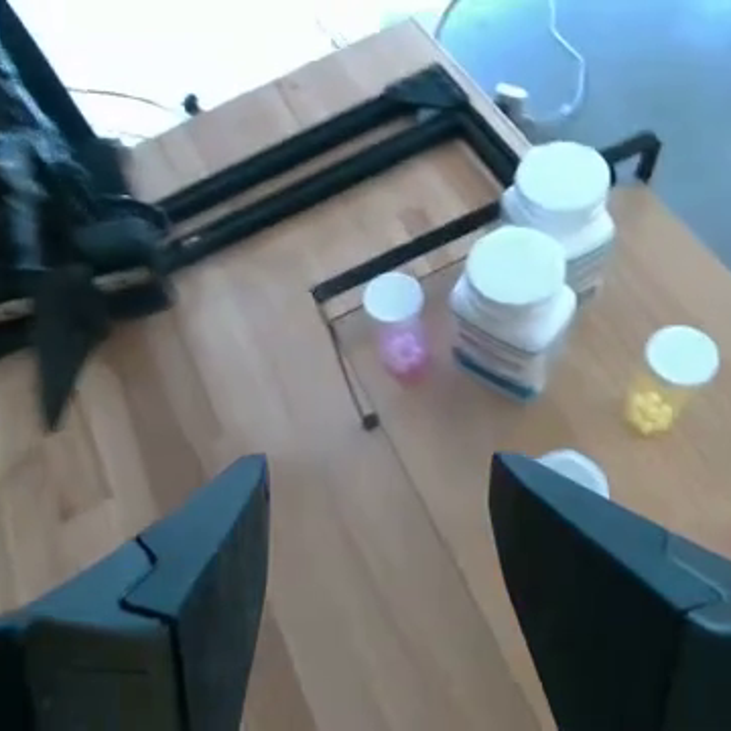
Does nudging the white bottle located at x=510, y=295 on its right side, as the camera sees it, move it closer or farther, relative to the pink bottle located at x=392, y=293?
Closer.

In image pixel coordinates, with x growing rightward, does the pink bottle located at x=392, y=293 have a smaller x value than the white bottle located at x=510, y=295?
Yes.

